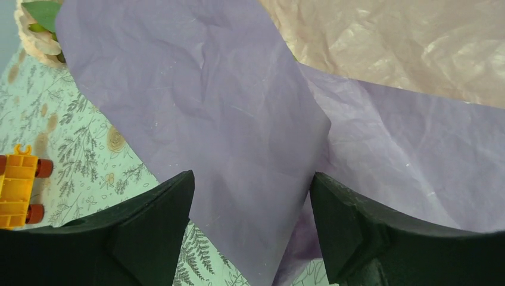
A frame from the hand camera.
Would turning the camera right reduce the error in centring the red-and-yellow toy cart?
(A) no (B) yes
(A)
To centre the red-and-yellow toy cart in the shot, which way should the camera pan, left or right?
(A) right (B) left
(B)
